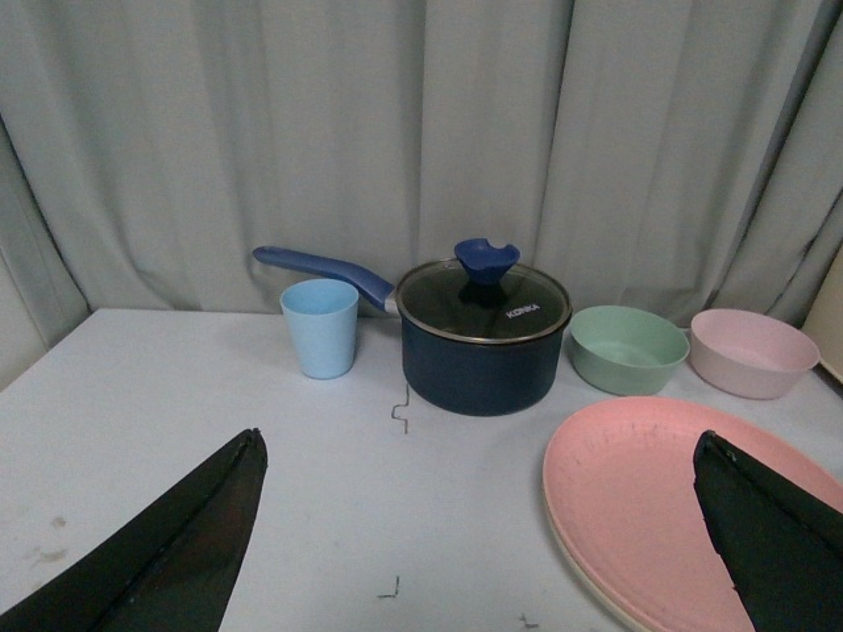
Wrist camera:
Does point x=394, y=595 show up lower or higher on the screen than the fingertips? Lower.
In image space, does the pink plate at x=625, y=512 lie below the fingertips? Yes.
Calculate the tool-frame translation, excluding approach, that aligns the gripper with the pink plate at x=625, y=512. Right 14.5 centimeters, then down 25.0 centimeters.
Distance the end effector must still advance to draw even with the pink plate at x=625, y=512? About 19.2 centimeters.
